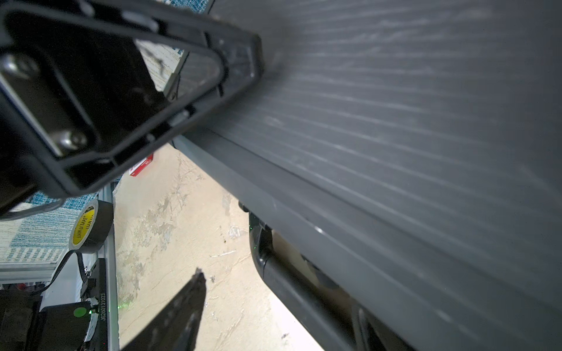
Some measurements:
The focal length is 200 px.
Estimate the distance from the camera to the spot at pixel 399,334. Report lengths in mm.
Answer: It's 44mm away.
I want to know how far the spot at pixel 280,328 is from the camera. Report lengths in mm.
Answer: 156mm, roughly.
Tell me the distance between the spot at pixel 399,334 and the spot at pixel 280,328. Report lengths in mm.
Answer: Close to 140mm.
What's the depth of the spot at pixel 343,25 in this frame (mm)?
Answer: Somewhere near 66mm.
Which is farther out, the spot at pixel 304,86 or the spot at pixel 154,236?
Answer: the spot at pixel 154,236
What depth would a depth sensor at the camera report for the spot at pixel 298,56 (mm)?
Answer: It's roughly 75mm from the lens.
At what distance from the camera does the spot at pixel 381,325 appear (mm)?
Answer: I'd estimate 67mm.
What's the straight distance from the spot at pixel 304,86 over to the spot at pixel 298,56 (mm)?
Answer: My estimate is 14mm.
